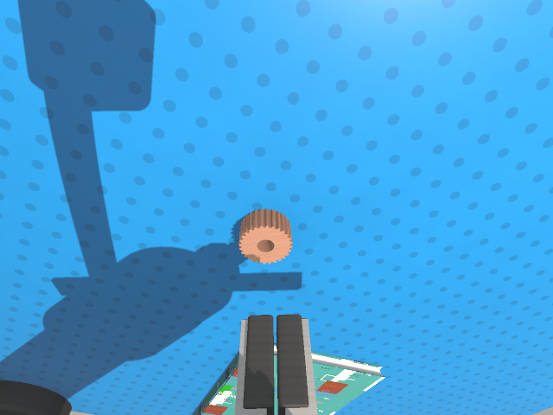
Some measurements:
Find the left/right offset of the book relative to the tips of the gripper.
right: 0.044 metres
how far in front of the tool tip is the book, along the approach
0.045 metres
Test item: indicate whether the surface at x=439, y=145 is located left or right of the gripper.
right
Relative to my fingertips, how far to the side is the gear?
left: 0.006 metres
Is the tool tip left of the surface at x=441, y=26?
yes
The surface at x=97, y=197, left or right of the fingertips, and how much?
left: 0.086 metres
